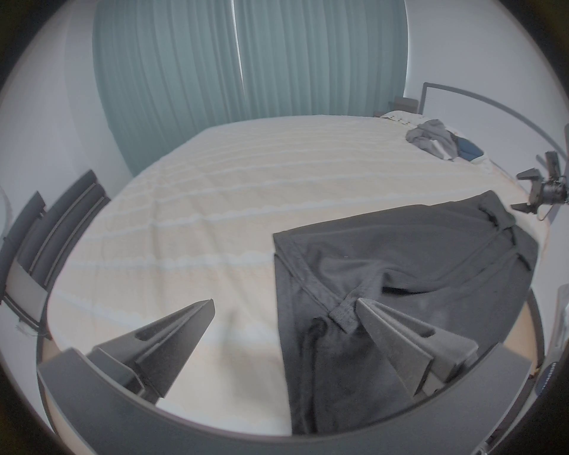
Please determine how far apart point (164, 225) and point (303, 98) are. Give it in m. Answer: Around 1.603 meters.
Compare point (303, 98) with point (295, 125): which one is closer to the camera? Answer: Point (295, 125).
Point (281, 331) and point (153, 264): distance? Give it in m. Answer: Around 0.174 meters.
